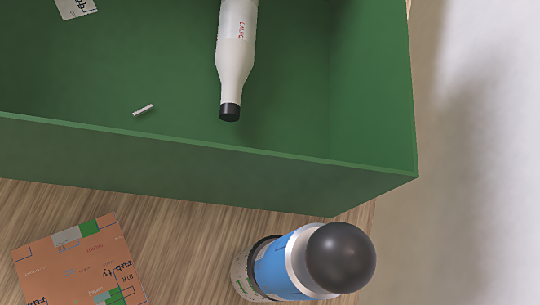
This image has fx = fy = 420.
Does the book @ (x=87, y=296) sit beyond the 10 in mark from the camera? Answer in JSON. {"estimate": true}
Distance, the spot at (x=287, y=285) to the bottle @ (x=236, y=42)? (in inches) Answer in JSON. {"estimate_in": 14.9}
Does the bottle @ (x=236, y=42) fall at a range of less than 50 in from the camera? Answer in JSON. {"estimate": true}
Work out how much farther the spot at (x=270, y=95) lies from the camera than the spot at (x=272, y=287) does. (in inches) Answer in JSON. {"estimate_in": 10.1}
